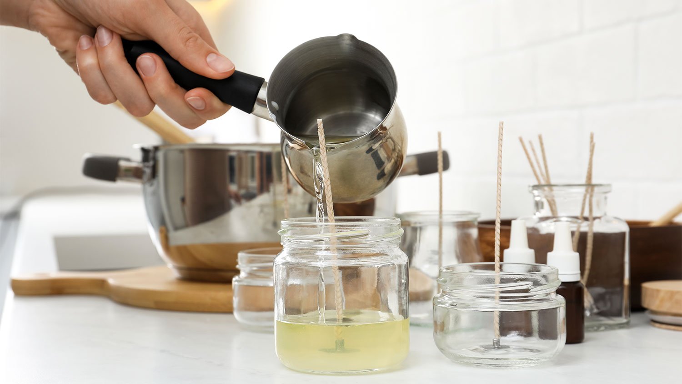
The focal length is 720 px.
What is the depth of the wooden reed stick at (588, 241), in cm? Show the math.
Edges: (592, 185), (586, 284)
Actual size ≈ 10.5 cm
Size in pixels = √((592 − 586)² + (284 − 185)²) = 99 px
Distance from the camera = focal length × actual size / size in pixels = 720 × 10.5 / 99 = 76.4 cm
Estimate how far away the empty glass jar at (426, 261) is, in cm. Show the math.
Edges: (430, 211), (430, 325)
Actual size ≈ 12.7 cm
Size in pixels = 325 − 211 = 114 px
Distance from the camera = focal length × actual size / size in pixels = 720 × 12.7 / 114 = 80.2 cm
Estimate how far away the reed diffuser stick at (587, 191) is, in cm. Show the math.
Edges: (594, 134), (576, 249)
Actual size ≈ 12.5 cm
Size in pixels = √((594 − 576)² + (249 − 134)²) = 116 px
Distance from the camera = focal length × actual size / size in pixels = 720 × 12.5 / 116 = 77.6 cm
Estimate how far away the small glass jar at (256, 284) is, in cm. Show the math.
Edges: (258, 248), (250, 329)
Actual size ≈ 9.0 cm
Size in pixels = √((258 − 250)² + (329 − 248)²) = 81 px
Distance from the camera = focal length × actual size / size in pixels = 720 × 9.0 / 81 = 80.0 cm
